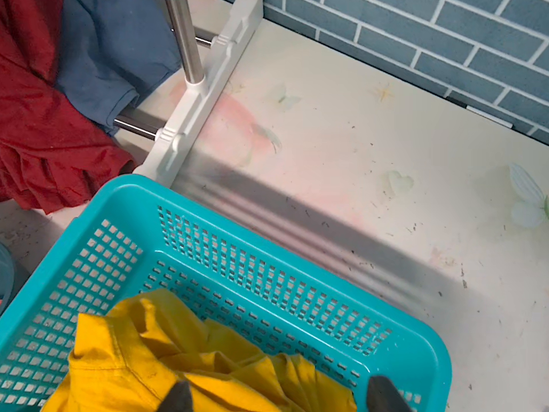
[INFO] tool-frame move to the cloth at (272, 410): 2 mm to the left; 221 mm down; 144 mm forward
